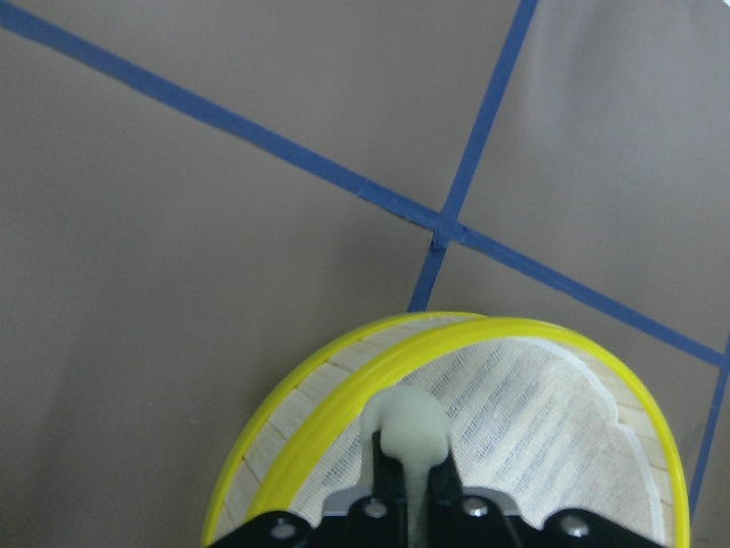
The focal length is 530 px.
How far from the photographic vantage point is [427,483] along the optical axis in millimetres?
133

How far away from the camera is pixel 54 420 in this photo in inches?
7.88

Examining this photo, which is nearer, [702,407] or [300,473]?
[300,473]

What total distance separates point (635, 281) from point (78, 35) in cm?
31.9

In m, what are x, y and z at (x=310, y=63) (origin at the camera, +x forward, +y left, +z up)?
(0.243, 0.027, 0.097)

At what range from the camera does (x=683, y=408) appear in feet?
1.124

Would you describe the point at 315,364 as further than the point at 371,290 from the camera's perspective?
No

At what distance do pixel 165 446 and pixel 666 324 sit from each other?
30.1 centimetres

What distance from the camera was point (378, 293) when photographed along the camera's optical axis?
256 mm

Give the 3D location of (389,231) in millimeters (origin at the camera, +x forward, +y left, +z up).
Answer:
(258, -10, 21)

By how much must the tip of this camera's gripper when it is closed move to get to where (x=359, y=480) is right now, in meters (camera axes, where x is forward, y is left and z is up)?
(-0.007, 0.015, -0.002)

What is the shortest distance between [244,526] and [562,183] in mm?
260

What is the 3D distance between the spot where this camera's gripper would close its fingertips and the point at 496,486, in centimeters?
11.4

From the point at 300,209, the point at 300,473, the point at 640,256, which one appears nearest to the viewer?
the point at 300,473

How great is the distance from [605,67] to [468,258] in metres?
0.152

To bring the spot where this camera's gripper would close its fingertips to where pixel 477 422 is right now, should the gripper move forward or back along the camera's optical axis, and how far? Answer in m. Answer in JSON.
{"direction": "forward", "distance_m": 0.088}

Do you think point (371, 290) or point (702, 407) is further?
point (702, 407)

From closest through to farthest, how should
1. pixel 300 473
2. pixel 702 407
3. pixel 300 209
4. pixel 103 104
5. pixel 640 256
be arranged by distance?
pixel 300 473 → pixel 103 104 → pixel 300 209 → pixel 640 256 → pixel 702 407

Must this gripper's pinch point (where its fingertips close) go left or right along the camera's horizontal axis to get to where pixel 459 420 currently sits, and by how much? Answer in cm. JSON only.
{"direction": "right", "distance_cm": 3.0}

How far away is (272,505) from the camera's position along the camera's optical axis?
173 mm

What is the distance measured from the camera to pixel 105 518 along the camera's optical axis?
0.207m

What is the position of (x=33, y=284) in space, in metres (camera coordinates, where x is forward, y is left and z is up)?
(0.198, 0.127, -0.004)

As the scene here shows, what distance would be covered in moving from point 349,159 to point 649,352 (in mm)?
227

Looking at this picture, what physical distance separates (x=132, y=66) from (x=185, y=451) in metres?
0.159

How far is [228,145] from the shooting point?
22.8 centimetres

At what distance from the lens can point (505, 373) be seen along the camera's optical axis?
0.252m

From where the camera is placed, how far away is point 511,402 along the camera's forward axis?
25.4cm
